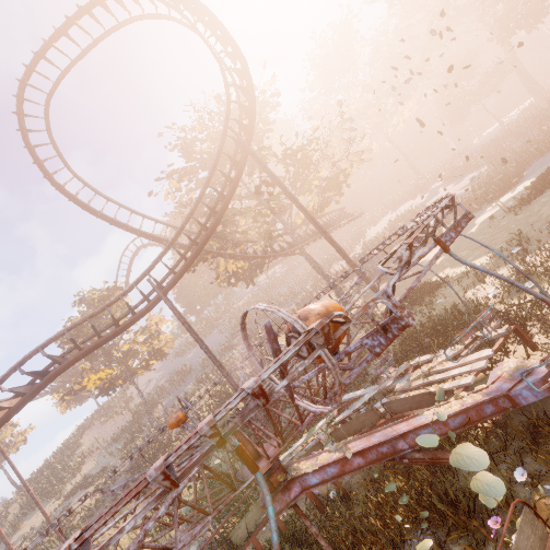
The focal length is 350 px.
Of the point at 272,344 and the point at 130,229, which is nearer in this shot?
the point at 272,344

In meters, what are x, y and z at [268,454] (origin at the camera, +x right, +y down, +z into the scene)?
(-0.13, 3.10, 5.95)

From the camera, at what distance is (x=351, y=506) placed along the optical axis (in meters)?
8.45

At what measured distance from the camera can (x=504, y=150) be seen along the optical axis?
39.0 meters

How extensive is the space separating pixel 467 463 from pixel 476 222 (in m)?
23.5

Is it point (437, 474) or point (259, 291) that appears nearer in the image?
point (437, 474)

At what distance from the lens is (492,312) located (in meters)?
7.16

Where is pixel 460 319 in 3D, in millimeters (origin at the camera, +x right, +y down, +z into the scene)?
(5766, 1432, 11333)

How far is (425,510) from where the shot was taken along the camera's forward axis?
591cm

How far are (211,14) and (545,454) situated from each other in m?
19.9

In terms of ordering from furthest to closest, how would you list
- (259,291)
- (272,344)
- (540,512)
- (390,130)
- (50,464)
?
(259,291)
(390,130)
(50,464)
(540,512)
(272,344)

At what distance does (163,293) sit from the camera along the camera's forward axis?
16.2 metres

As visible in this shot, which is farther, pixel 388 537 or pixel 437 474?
pixel 437 474

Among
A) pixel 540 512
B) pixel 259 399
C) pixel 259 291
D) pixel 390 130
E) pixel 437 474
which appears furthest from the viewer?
pixel 259 291

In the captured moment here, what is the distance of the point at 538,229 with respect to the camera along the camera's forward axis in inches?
581

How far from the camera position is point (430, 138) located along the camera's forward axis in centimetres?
7494

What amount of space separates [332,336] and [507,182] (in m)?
30.2

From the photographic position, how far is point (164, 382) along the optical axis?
53.0m

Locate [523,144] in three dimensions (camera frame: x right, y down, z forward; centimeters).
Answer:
(2412, -1264, 3637)

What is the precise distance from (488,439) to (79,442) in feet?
196

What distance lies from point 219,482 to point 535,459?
16.7 m

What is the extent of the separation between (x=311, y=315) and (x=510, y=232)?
1723 centimetres

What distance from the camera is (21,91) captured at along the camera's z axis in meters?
18.0
